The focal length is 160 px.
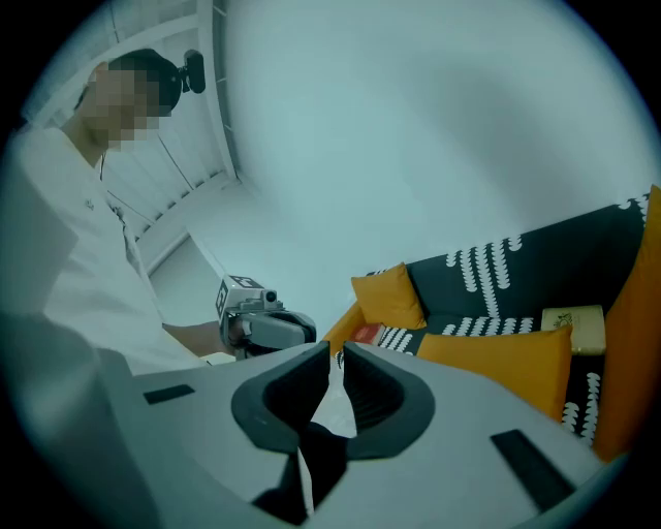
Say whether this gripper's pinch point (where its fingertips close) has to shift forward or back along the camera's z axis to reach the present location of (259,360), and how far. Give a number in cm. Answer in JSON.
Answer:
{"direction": "back", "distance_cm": 3.1}

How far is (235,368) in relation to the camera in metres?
0.062

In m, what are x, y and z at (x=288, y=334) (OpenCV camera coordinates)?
(-0.051, 0.080, 0.168)

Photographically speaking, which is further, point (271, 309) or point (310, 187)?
point (310, 187)

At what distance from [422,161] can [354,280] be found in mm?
844

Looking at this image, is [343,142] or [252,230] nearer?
[343,142]

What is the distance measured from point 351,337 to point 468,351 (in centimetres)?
80.9

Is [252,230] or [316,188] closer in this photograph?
[316,188]

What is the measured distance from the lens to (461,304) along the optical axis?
0.575m

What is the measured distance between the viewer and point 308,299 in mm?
1720

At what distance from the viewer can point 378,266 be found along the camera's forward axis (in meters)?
0.995

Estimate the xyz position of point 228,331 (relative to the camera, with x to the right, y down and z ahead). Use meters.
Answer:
(-0.154, 0.098, 0.197)

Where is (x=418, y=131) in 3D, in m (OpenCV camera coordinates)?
(0.290, -0.449, 0.390)

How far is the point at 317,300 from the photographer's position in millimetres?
1731

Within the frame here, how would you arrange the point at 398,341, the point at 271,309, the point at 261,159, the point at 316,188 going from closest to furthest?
the point at 271,309, the point at 398,341, the point at 316,188, the point at 261,159

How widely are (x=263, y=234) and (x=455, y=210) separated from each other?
180.4 centimetres

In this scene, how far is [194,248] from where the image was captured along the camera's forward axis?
157.1 cm

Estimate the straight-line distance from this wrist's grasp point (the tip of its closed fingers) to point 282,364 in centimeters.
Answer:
3.9

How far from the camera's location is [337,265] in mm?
1401

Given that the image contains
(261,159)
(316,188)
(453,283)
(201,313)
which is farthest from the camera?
(201,313)

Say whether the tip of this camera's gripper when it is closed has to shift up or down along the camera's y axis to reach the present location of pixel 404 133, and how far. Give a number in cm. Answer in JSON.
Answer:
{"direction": "up", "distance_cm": 51.8}

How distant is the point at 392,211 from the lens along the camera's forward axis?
682 mm

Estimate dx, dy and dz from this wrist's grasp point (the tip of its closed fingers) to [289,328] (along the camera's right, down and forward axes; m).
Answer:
(-0.042, 0.020, 0.063)

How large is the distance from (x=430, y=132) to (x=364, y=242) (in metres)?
0.668

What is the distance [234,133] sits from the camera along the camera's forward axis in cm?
120.4

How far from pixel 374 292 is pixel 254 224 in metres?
1.577

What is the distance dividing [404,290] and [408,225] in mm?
332
